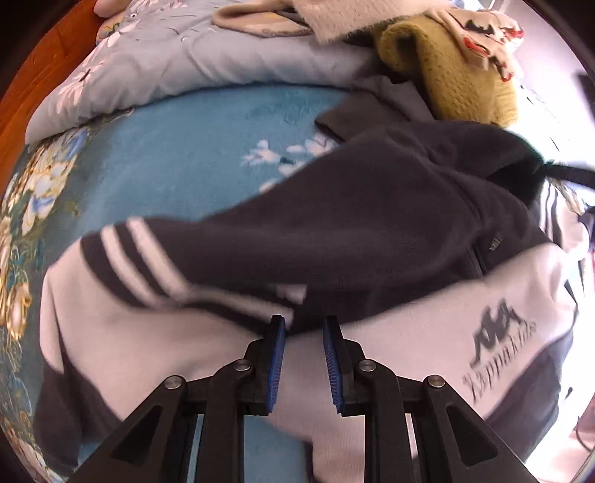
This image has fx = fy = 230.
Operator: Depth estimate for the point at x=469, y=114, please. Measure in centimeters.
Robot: approximately 14.9 cm
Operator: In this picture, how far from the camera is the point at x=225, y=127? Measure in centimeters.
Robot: approximately 18.8 cm
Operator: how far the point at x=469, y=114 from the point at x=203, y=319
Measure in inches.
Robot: approximately 11.9 in
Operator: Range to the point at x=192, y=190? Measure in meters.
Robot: approximately 0.169 m
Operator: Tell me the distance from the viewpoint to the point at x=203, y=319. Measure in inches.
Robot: approximately 5.5 in
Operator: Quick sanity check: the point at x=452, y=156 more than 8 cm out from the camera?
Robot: yes
